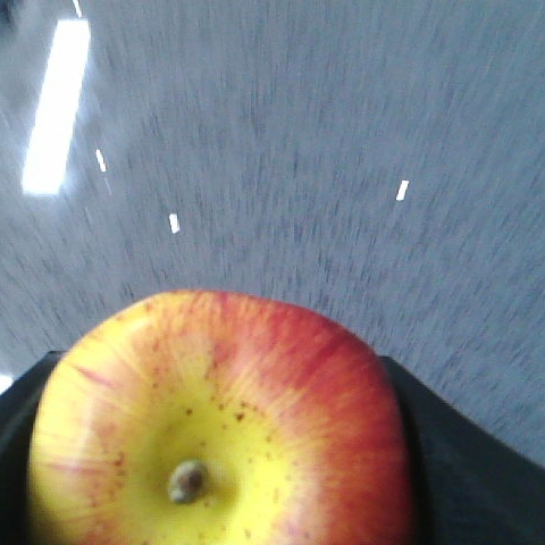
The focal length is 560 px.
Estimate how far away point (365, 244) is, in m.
0.311
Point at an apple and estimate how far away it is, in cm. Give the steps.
Position in the image: (212, 417)
Edges: (36, 417), (400, 417)
Span in the image = 400 - 36 = 364 px
Real span ~ 5.7 cm
Distance = focal length * real span / span in the image = 560 * 5.7 / 364 = 8.8 cm
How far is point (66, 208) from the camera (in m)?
0.335
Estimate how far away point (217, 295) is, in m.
0.097
